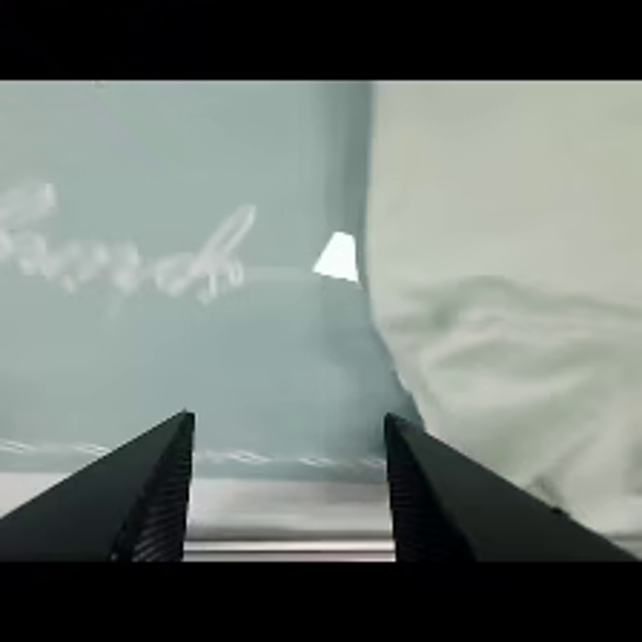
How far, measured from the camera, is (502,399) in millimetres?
339

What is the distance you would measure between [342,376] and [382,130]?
0.400ft

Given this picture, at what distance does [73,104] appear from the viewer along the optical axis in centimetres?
20.8

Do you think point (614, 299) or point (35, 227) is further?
point (614, 299)

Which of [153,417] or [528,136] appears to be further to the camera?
[153,417]

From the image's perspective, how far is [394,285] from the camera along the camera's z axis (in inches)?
10.81

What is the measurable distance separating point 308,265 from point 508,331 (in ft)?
0.337

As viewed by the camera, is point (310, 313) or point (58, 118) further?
point (310, 313)

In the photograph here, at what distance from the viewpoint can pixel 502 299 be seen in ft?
0.958

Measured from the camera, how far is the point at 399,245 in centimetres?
26.1

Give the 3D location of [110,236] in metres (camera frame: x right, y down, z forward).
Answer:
(-0.066, -0.033, 0.239)

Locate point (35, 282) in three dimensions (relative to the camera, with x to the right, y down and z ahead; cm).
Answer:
(-9.5, -1.8, 24.7)

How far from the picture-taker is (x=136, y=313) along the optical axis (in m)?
0.265

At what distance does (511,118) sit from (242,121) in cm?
9.1

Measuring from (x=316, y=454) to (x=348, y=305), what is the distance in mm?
103

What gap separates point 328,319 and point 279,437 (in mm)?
79

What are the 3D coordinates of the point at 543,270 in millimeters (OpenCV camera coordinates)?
(101, -25, 285)

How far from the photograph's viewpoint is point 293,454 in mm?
346

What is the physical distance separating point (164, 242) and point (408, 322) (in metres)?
0.108

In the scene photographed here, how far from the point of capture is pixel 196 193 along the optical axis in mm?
234

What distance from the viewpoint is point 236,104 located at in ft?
0.710
